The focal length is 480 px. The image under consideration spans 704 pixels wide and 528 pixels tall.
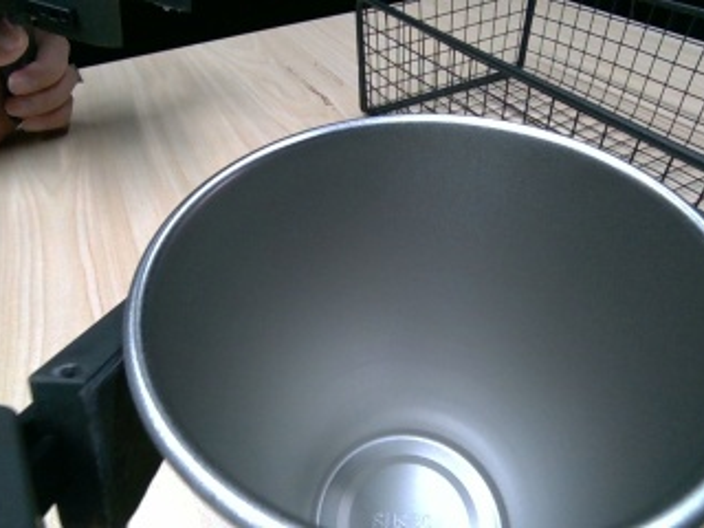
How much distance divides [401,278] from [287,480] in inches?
1.87

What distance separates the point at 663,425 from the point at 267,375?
66 mm

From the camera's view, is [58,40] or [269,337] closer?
[269,337]

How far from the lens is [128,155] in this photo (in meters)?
0.32

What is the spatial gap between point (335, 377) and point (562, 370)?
1.84 inches

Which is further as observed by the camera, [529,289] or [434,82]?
[434,82]

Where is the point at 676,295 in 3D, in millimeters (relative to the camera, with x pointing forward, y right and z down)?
(70, 48, 5)

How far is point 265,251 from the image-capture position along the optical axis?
0.09 m

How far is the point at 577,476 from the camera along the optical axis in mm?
85

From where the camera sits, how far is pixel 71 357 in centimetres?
6.4

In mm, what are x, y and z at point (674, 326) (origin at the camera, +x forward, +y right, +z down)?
(70, 47, 9)

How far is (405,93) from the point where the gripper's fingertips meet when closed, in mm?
289

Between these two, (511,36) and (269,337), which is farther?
(511,36)

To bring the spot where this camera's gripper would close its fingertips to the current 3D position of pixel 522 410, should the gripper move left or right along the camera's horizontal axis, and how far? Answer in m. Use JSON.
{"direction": "right", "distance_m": 0.026}

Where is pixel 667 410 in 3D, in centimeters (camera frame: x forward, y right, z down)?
(6.8, 4.6, 2.1)

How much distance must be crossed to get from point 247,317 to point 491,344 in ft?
0.17

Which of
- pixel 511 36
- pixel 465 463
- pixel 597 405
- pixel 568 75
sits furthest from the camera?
pixel 511 36

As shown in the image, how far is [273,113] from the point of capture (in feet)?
1.16

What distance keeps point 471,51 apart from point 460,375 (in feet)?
0.54

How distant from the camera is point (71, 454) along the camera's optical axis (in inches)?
2.41

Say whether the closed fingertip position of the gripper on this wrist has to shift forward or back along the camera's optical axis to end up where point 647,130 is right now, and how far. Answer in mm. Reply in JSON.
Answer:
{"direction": "forward", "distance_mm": 40}

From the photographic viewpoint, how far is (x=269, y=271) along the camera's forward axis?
91mm

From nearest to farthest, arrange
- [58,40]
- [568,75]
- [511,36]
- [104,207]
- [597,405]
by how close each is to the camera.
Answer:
1. [597,405]
2. [104,207]
3. [58,40]
4. [568,75]
5. [511,36]

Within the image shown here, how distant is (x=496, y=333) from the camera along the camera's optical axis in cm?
10.0

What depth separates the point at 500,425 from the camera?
10.3 centimetres

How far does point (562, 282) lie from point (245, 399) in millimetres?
62

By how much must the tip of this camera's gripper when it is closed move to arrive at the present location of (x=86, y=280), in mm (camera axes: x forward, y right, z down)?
(120, -138, 2)
